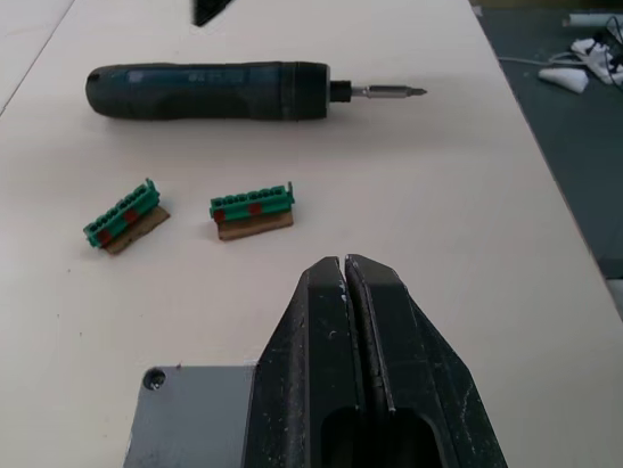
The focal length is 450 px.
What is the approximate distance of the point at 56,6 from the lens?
17.07 inches

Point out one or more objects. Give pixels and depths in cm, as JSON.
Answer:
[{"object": "lid", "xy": [190, 442], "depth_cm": 12.7}]

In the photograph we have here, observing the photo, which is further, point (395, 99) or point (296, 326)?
point (395, 99)

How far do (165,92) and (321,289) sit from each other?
0.815 ft

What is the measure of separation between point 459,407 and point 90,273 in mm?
215

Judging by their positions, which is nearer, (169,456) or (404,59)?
(169,456)

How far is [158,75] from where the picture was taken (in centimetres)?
28.1

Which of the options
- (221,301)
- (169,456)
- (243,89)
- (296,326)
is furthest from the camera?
(243,89)

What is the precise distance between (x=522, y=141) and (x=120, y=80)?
259 mm

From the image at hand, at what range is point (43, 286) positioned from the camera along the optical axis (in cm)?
22.3

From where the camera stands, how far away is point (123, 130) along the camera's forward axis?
30.0cm

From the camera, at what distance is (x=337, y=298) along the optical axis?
0.074 m

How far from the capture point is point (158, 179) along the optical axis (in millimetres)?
270

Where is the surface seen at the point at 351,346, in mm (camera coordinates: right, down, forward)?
(6, 16, 66)

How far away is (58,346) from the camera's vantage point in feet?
0.656

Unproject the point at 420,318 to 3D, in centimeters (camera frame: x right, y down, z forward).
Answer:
(1.7, 1.3, 7.0)

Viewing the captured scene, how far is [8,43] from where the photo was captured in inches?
15.29

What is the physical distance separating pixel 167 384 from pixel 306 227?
0.409 feet
